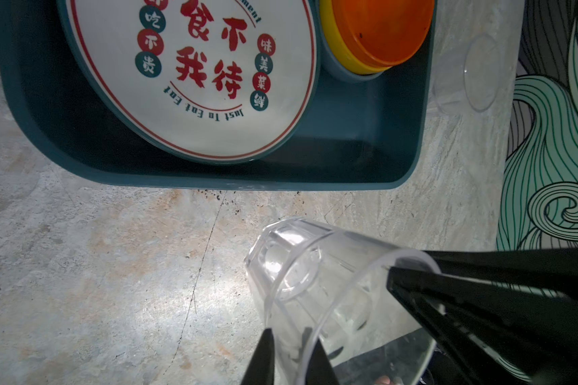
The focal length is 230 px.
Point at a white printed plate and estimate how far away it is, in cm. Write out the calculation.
Position in the image: (202, 71)
Endpoints: (89, 81), (317, 81)
Apparent span = 317 - 89 = 228 px
True span ≈ 18.5 cm
Distance = focal length × true span / apparent span = 230 × 18.5 / 228 = 18.7 cm
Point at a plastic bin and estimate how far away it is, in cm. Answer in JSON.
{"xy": [353, 147], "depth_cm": 31.4}
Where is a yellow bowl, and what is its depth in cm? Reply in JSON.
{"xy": [337, 45], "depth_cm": 22.0}
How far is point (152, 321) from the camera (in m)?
0.24
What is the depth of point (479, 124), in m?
0.45
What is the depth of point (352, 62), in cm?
22.8
